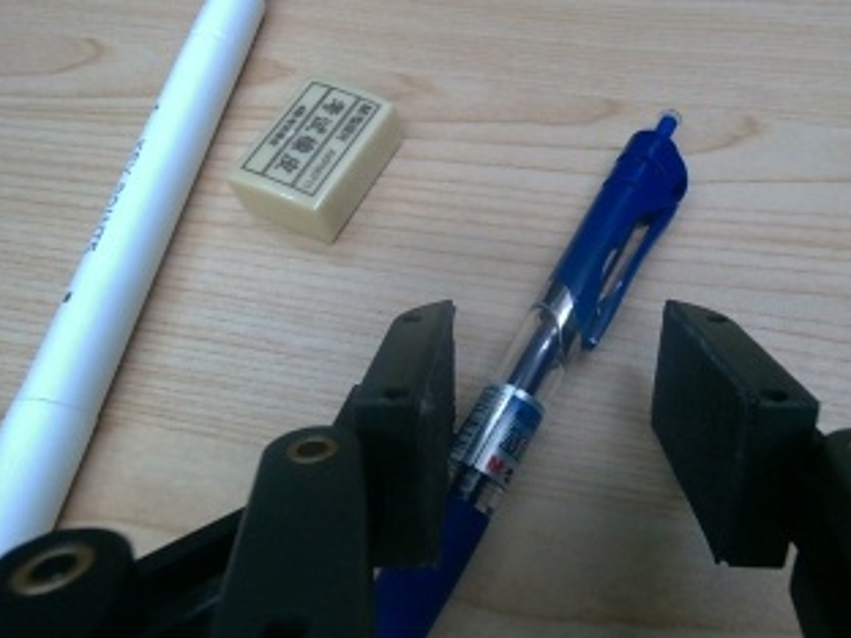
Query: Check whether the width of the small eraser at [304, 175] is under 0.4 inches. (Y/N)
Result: N
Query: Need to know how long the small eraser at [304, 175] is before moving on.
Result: Judging from the image, the small eraser at [304, 175] is about 1.4 inches long.
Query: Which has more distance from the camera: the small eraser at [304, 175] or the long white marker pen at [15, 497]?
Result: Comparing how far the long white marker pen at [15, 497] and the small eraser at [304, 175] are from the camera, the farther is the small eraser.
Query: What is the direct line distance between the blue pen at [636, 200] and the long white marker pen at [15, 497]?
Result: The blue pen at [636, 200] and the long white marker pen at [15, 497] sit about 4.7 inches from each other.
